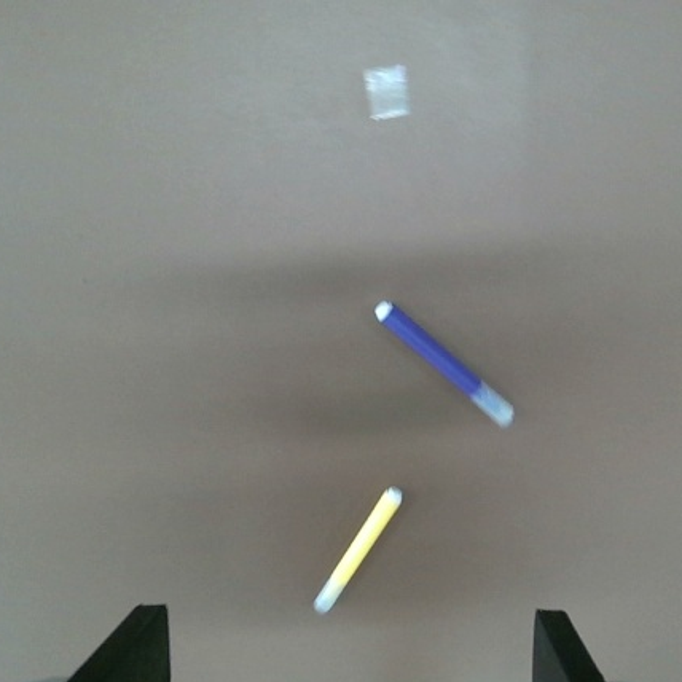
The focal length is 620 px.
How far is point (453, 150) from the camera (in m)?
0.416
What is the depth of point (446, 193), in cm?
42.6
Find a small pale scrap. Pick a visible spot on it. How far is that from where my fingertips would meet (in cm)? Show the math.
Where the fingertips would meet: pixel (353, 622), depth ≈ 16.4 cm
Small pale scrap: pixel (389, 80), depth ≈ 40.1 cm
Forward = object depth - fingertip depth = 40.1 - 16.4 = 23.7 cm
Right of the fingertips ≈ 0.9 cm
Down from the fingertips ≈ -26.4 cm
Total distance = √(forward² + right² + down²) = √(23.7² + 0.9² + (-26.4)²) = 35.5 cm
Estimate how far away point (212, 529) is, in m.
0.523
